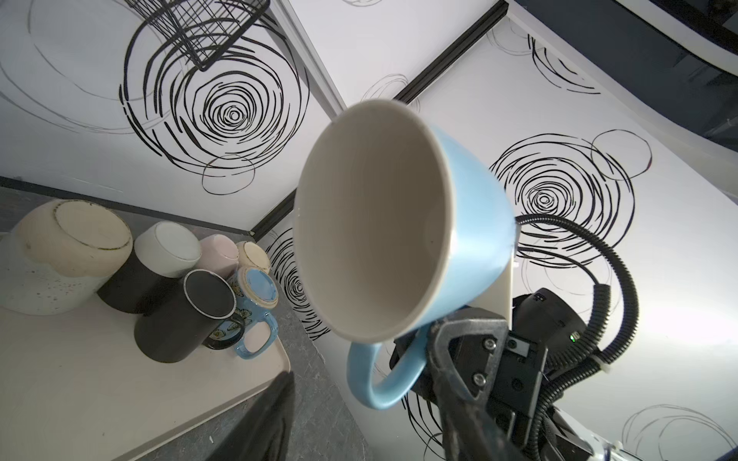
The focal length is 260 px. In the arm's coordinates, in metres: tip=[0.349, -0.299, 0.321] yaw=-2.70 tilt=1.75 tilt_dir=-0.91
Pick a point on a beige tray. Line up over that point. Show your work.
Beige tray: at (80, 379)
Where the gripper would land: below the image
Offset right in the image ~ -0.098 m
Offset up in the image ~ 0.162 m
Image right, in the arm's axes = (cos(yaw), sin(yaw)) = (cos(-2.70), sin(-2.70)) = (-0.904, -0.427)
Image up, in the arm's axes = (-sin(yaw), cos(yaw)) = (0.427, -0.904)
Move = offset right * image right + offset up * image up = -0.098 * (-0.904, -0.427) + 0.162 * (0.427, -0.904) = (0.158, -0.105) m
Target = tip + move = (0.349, -0.299) + (0.158, -0.105) = (0.507, -0.404) m
Distance to move = sqrt(0.158**2 + (-0.105)**2) = 0.190 m
Already lined up (within 0.02 m)? 0.190 >= 0.02, so no
